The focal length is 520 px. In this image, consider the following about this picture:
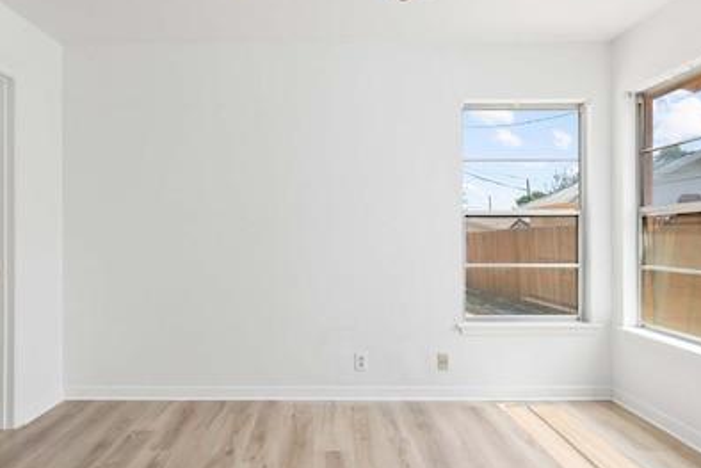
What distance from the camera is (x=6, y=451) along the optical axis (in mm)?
2828

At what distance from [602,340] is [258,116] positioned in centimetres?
296

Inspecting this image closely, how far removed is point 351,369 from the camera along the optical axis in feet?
12.3

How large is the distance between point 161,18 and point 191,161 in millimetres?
949

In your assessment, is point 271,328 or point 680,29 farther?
point 271,328

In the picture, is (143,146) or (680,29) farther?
(143,146)

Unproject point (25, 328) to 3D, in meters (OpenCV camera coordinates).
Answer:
(-2.07, 0.60, 3.26)

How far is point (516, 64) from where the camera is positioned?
380 centimetres

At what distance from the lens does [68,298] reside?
372 cm

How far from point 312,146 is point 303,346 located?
4.72 ft

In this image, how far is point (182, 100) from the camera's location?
3.75 m

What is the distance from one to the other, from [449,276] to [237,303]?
1.54 metres

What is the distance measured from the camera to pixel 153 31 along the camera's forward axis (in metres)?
3.50

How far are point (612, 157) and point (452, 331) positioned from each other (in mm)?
1691

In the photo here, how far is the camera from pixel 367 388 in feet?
12.3

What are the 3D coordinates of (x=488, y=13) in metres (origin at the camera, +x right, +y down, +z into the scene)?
(0.84, -1.36, 3.25)

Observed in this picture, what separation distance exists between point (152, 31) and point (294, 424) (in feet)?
9.04

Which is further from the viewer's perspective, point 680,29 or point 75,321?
point 75,321

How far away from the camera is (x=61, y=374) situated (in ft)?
12.1

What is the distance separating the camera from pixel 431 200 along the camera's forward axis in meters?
3.78

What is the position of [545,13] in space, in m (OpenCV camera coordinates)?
(1.20, -1.36, 3.26)
